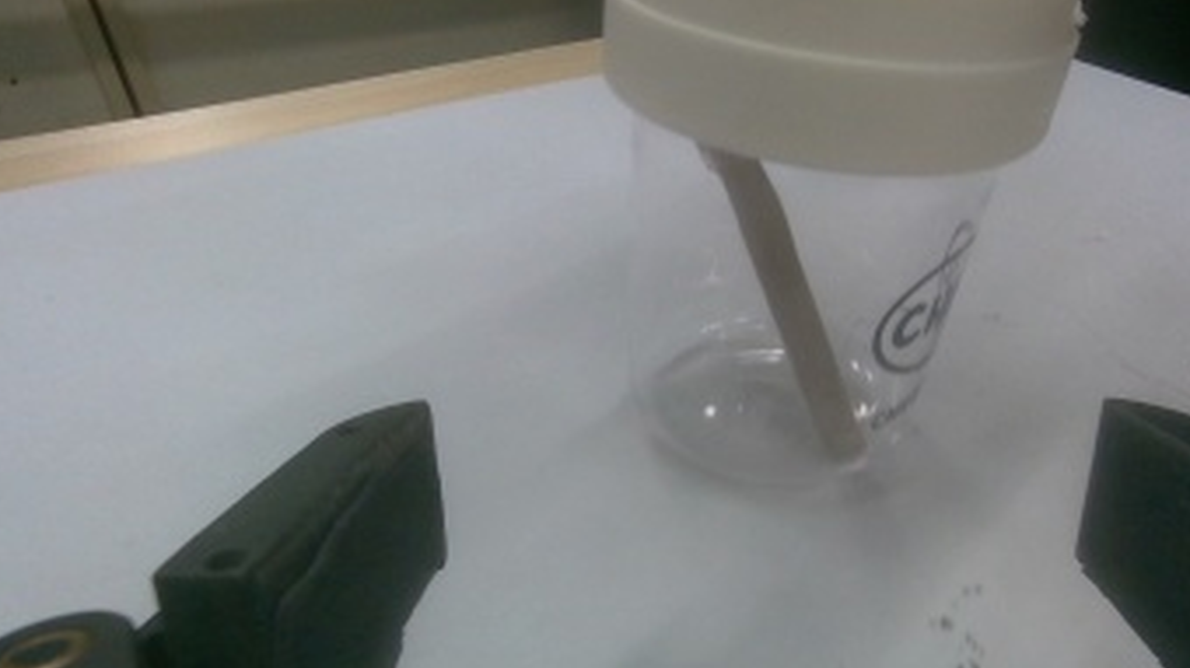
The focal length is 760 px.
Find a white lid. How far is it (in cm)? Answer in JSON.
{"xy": [827, 68], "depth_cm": 10.7}
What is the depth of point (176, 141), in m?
0.336
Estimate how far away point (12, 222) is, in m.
0.240
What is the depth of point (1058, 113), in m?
0.392
